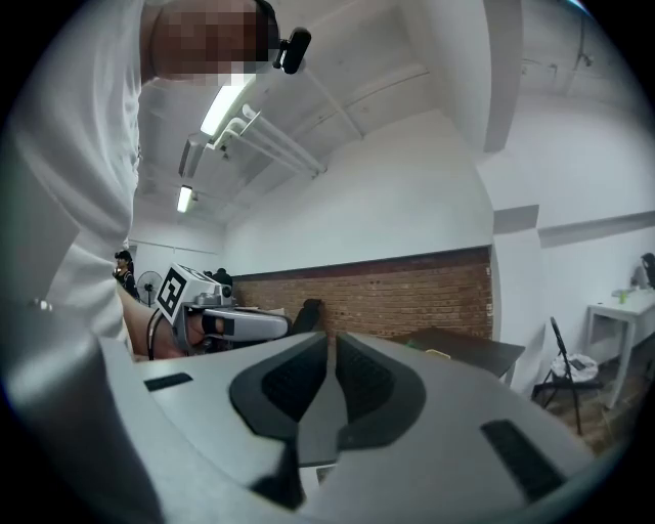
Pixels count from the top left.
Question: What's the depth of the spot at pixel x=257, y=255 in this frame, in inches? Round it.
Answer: Depth: 115 in.

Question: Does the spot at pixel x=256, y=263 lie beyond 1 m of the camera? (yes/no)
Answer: Yes.

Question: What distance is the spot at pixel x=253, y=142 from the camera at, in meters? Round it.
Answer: Roughly 1.40 m.

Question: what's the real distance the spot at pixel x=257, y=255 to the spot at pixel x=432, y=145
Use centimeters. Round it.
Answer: I get 325 cm.

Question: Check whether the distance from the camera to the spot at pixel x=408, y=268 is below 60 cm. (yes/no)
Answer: No.

